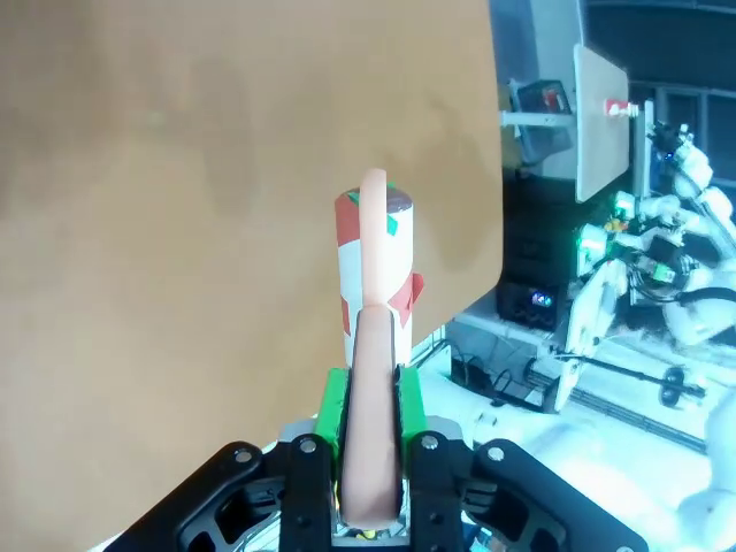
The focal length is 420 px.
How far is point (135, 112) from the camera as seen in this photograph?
0.934ft

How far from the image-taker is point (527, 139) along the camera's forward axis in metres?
1.788

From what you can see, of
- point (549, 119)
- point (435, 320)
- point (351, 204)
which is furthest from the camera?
point (549, 119)

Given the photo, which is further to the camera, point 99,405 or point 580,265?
point 580,265

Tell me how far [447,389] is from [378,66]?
0.600 meters

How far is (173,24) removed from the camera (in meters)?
0.283

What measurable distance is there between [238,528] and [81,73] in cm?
33.0

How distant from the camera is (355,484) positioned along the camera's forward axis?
10.9 cm

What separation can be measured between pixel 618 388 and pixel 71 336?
3.862 metres

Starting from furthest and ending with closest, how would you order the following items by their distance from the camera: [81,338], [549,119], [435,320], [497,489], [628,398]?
[628,398]
[549,119]
[435,320]
[81,338]
[497,489]

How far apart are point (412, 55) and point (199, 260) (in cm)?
38.7

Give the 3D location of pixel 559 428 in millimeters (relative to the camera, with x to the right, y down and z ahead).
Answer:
(342, 260, 660)

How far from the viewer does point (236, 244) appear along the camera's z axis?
38.6 cm

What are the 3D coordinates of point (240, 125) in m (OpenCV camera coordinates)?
(-0.119, -0.146, 0.360)

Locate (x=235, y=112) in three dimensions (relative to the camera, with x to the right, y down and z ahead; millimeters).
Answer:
(-123, -157, 351)

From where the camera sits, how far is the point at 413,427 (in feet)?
0.388

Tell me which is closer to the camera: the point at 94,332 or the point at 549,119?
the point at 94,332

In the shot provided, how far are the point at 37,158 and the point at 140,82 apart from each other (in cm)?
10.5

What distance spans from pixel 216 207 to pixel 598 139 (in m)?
1.685

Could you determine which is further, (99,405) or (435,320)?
(435,320)

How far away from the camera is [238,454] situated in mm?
103

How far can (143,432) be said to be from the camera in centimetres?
34.4

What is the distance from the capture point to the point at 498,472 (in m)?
0.094
